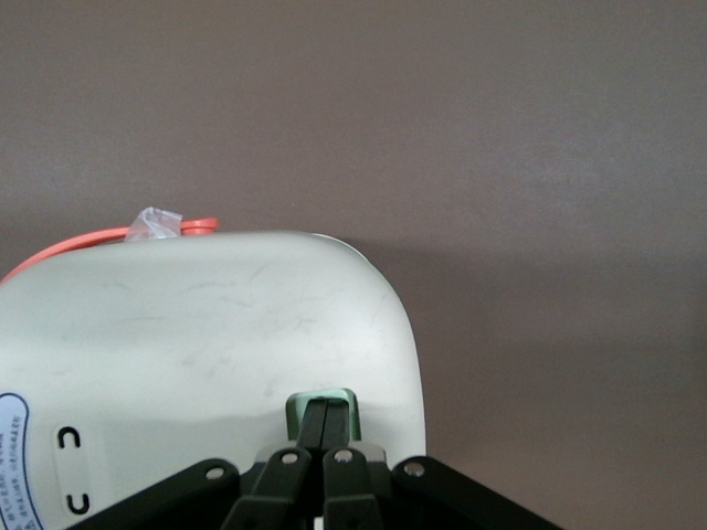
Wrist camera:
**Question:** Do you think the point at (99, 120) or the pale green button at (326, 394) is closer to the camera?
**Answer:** The pale green button at (326, 394).

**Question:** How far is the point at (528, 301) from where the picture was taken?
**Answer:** 33.6 cm.

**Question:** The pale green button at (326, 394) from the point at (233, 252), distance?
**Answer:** 6.4 cm.

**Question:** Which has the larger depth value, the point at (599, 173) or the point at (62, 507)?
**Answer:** The point at (599, 173).

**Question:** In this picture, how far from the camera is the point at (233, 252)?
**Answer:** 16.2 cm.

